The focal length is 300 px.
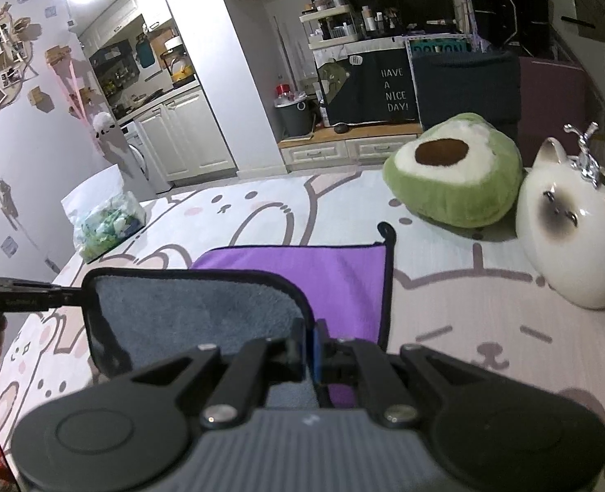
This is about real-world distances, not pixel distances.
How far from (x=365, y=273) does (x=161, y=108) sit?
8.442 feet

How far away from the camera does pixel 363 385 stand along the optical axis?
0.227ft

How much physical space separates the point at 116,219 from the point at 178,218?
6.05 inches

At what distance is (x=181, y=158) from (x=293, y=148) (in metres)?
1.13

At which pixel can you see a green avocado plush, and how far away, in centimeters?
(454, 173), 28.6 centimeters

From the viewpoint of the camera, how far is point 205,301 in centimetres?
18.0

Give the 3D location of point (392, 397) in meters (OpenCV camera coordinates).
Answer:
(0.020, 0.034, 0.060)

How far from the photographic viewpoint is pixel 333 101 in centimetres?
190.6

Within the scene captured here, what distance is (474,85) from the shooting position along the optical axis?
782 millimetres

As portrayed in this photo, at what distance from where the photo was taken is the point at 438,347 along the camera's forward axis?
0.24 meters

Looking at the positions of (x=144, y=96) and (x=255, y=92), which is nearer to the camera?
(x=255, y=92)

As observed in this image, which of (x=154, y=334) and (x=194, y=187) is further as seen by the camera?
(x=194, y=187)

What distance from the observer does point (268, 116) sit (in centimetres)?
204.2

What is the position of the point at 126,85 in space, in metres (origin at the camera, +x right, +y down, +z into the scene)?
(-1.951, -1.791, 2.618)

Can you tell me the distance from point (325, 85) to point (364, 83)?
27.0 centimetres

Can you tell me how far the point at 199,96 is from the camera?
2058 millimetres

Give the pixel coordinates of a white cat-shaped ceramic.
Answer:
(577, 235)

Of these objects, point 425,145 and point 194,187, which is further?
point 194,187

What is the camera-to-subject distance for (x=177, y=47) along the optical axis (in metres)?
1.88
